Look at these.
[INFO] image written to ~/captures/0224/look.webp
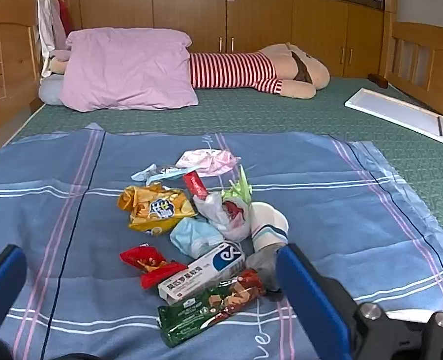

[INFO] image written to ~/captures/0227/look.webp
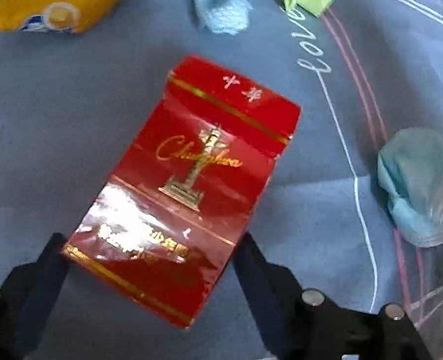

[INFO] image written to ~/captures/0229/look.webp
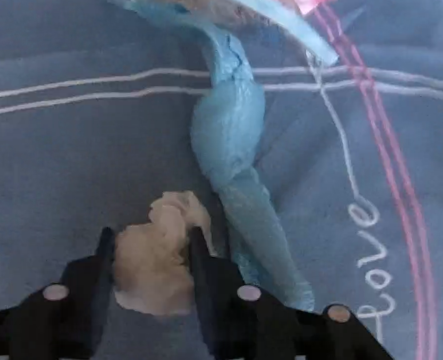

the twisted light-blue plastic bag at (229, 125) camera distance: 12.9cm
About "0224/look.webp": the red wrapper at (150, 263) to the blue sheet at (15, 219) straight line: 29.0cm
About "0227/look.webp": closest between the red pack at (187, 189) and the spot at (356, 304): the red pack at (187, 189)
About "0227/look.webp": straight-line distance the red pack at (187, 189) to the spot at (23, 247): 7.6cm
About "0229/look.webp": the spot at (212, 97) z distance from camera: 13.1cm
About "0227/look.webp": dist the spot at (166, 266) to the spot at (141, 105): 8.2cm
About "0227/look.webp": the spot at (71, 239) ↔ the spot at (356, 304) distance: 14.3cm
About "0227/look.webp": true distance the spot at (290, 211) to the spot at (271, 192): 1.4cm
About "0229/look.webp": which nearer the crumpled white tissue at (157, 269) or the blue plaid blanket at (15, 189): the crumpled white tissue
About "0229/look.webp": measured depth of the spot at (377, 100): 19.0cm
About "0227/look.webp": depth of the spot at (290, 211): 14.7cm
